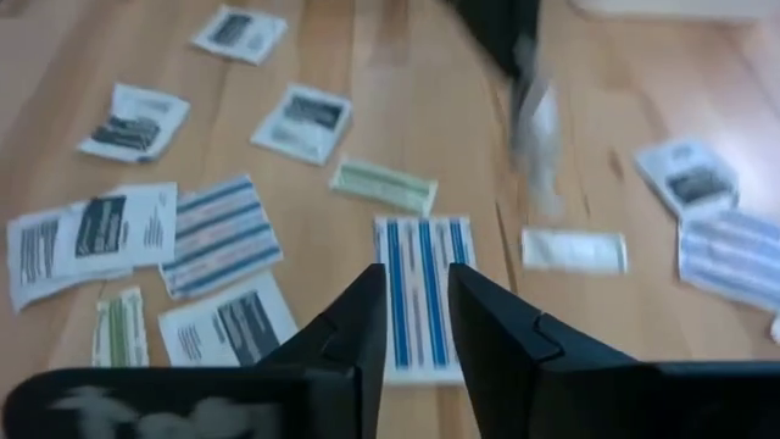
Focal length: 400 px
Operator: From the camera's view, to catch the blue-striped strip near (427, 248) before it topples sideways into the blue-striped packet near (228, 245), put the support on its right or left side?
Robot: Left.
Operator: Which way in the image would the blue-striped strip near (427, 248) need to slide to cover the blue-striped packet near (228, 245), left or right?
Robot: Left.
